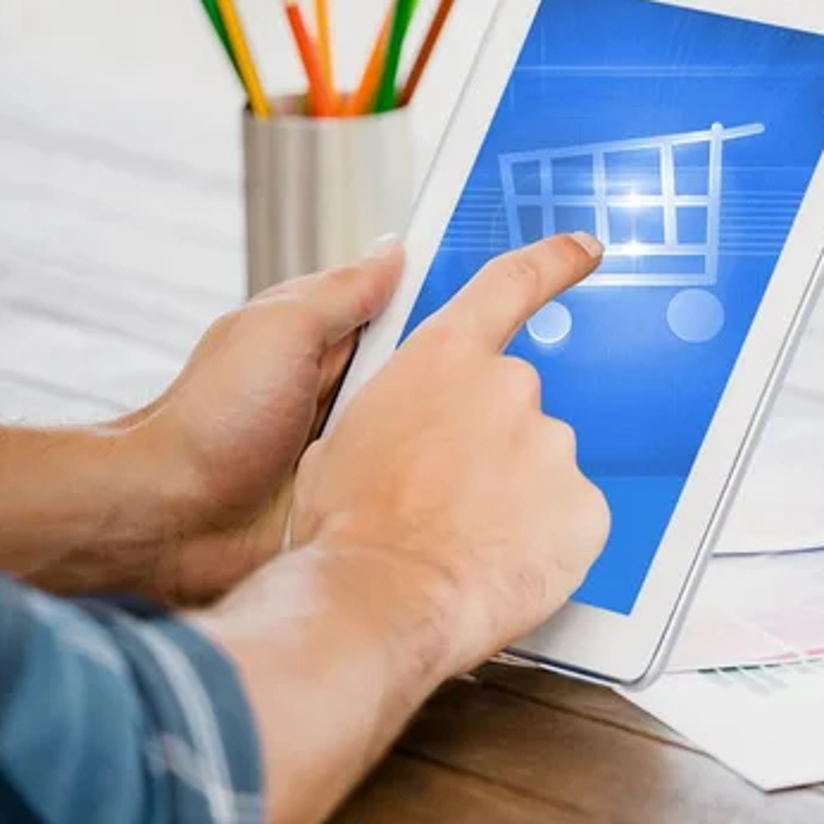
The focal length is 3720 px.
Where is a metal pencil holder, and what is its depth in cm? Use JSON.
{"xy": [322, 189], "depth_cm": 160.5}
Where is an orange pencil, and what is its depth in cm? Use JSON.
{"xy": [382, 44], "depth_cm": 161.5}
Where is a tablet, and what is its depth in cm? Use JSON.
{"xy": [682, 225], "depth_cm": 133.2}
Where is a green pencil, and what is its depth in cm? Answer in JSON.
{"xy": [398, 34], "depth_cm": 159.1}
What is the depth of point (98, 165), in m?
1.96
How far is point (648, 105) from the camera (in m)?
1.34
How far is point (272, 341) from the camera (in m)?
1.37
